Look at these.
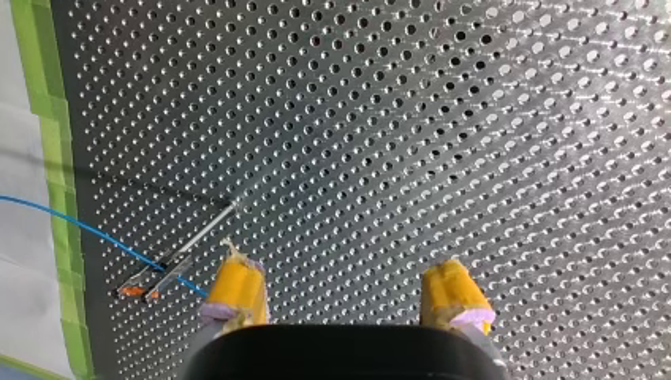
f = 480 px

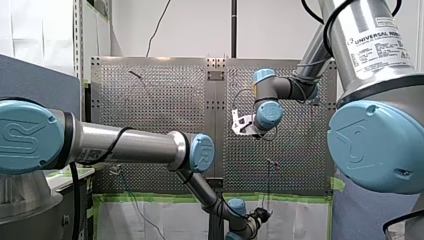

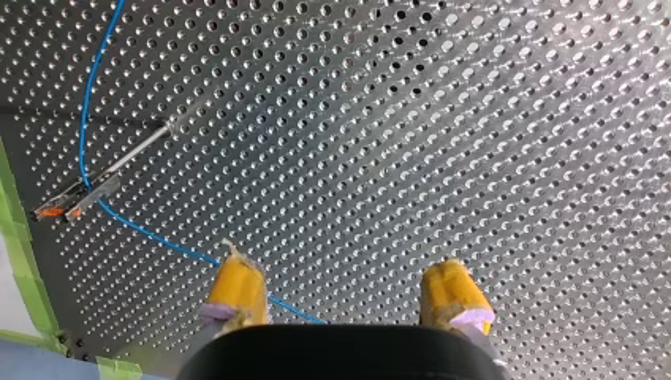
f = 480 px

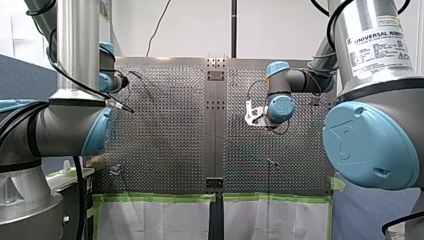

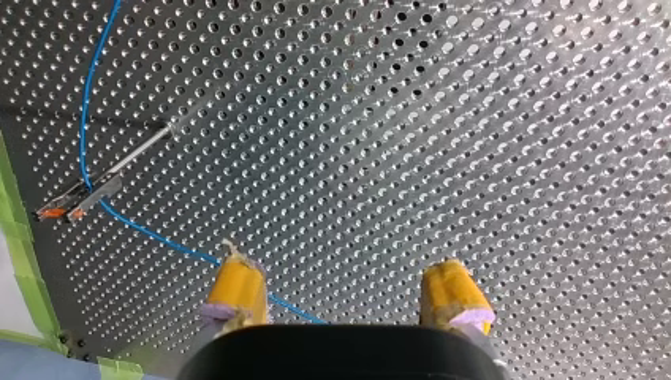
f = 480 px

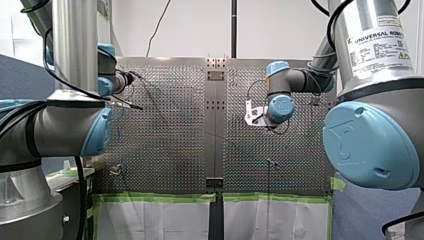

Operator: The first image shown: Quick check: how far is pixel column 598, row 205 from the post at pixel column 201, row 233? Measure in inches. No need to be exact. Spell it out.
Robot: fourteen inches
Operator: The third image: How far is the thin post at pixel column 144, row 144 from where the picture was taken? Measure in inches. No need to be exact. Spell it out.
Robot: seventeen inches
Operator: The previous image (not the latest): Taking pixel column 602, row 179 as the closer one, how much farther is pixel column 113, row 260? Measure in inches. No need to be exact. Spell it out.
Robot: seven inches
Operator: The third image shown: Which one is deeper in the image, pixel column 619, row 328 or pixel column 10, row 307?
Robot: pixel column 10, row 307
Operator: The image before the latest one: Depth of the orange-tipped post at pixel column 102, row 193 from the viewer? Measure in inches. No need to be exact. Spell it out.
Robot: fourteen inches
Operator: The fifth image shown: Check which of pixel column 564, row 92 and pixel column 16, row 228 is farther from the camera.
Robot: pixel column 16, row 228
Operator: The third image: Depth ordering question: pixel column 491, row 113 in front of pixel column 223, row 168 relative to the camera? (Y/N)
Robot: Y
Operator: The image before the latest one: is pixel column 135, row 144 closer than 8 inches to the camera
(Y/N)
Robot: N
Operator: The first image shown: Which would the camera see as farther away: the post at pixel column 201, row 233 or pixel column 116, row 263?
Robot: pixel column 116, row 263
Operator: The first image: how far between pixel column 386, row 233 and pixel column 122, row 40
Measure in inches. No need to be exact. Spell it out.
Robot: thirteen inches
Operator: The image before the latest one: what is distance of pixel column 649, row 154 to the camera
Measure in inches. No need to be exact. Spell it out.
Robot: sixteen inches
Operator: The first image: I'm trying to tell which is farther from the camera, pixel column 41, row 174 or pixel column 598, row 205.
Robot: pixel column 41, row 174
